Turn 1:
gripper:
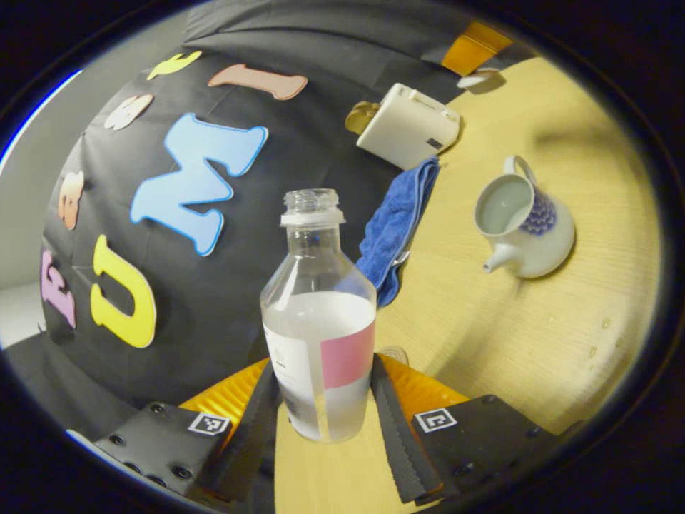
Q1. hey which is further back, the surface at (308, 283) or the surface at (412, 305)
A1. the surface at (412, 305)

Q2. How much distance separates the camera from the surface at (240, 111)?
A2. 458 mm

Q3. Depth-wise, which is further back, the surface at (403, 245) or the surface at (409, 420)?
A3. the surface at (403, 245)

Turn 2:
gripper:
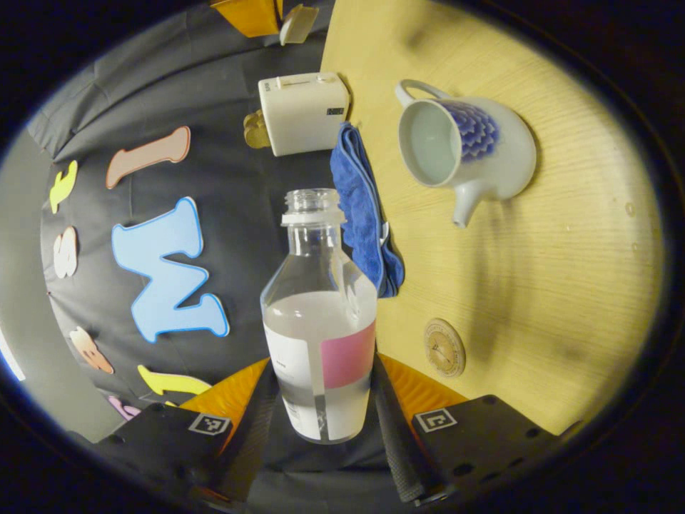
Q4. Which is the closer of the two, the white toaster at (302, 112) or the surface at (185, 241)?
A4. the white toaster at (302, 112)

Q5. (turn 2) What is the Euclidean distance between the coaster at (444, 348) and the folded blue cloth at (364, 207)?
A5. 297 mm

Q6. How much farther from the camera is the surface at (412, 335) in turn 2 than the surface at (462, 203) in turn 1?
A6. 50 mm

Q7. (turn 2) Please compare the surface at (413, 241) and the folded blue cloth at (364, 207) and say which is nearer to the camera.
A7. the surface at (413, 241)

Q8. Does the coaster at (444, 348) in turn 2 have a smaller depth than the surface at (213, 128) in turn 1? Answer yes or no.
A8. yes

